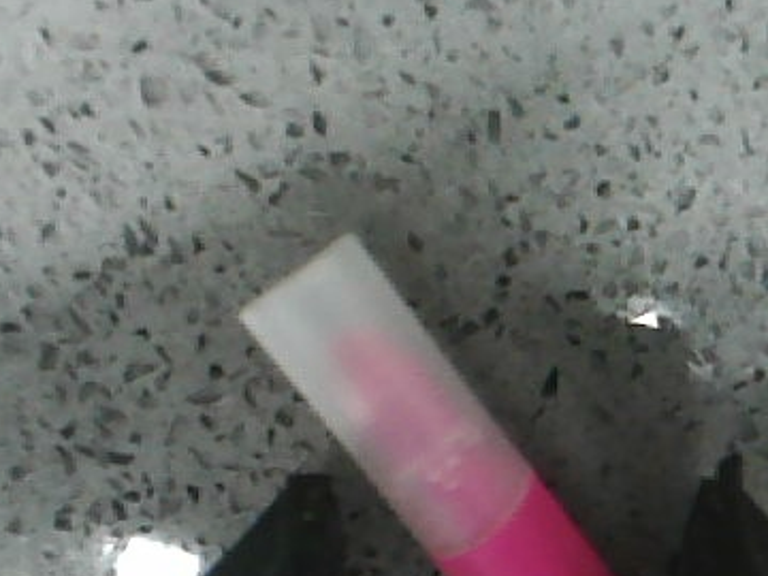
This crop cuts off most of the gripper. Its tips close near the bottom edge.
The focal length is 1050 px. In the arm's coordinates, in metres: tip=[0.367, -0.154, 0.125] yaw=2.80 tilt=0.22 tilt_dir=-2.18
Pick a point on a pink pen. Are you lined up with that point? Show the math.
Pink pen: at (333, 321)
Where the gripper would land: (509, 555)
Offset right in the image ~ -0.019 m
Offset up in the image ~ 0.025 m
Image right, in the arm's axes = (cos(yaw), sin(yaw)) = (cos(2.80), sin(2.80)) = (-0.942, 0.335)
Image up, in the arm's axes = (-sin(yaw), cos(yaw)) = (-0.335, -0.942)
Move = offset right * image right + offset up * image up = -0.019 * (-0.942, 0.335) + 0.025 * (-0.335, -0.942) = (0.010, -0.030) m
New position = tip + move = (0.367, -0.154) + (0.010, -0.030) = (0.377, -0.184) m
Distance to move = sqrt(0.010**2 + (-0.030)**2) = 0.032 m
Lined up (within 0.02 m)? 0.032 >= 0.02, so no
